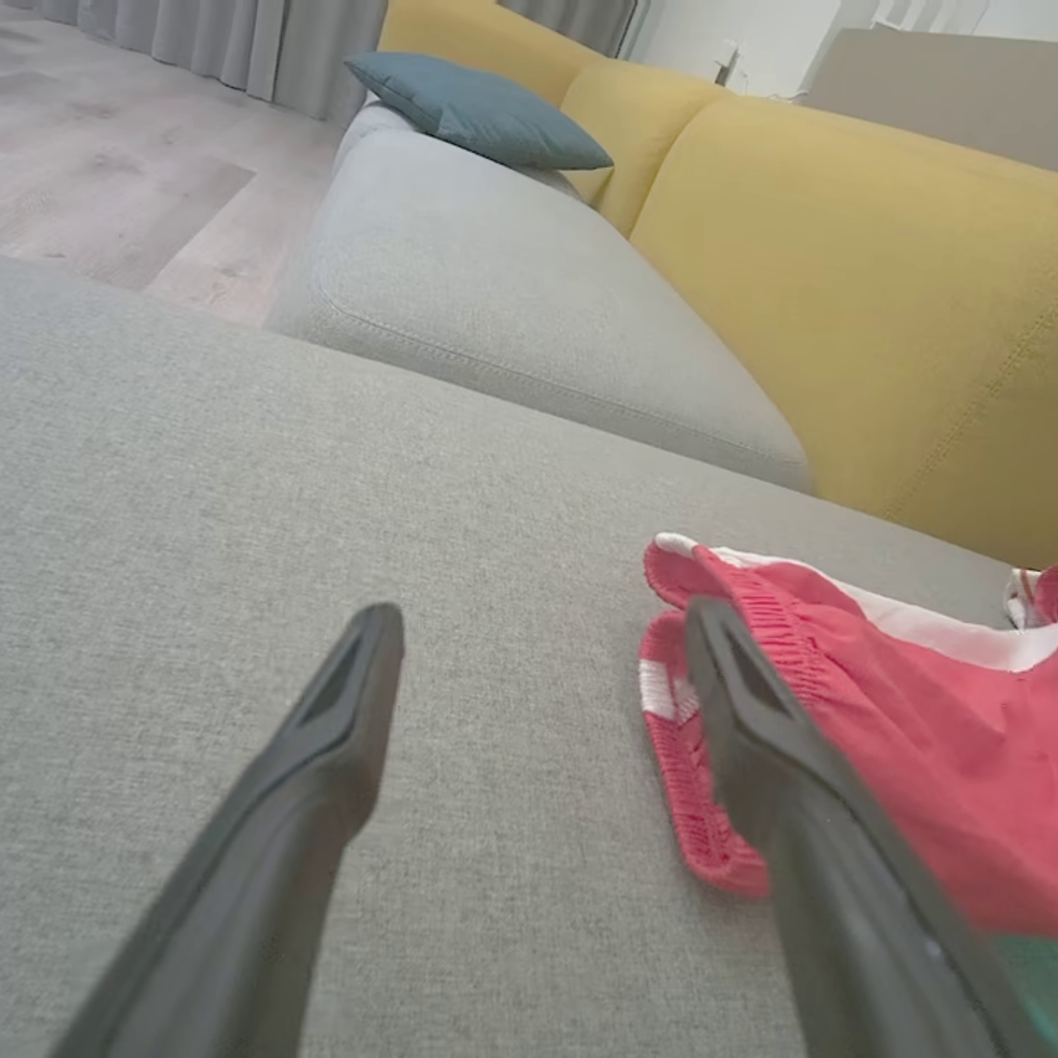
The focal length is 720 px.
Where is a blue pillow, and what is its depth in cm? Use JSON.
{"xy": [481, 109], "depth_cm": 153.3}
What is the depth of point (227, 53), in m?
3.044
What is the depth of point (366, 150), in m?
1.179
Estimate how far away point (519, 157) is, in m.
1.582
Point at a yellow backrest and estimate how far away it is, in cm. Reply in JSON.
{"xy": [920, 293], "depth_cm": 74.4}
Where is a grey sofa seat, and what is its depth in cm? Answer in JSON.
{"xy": [510, 293], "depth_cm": 70.0}
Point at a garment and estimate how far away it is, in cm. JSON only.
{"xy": [995, 764], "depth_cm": 23.5}
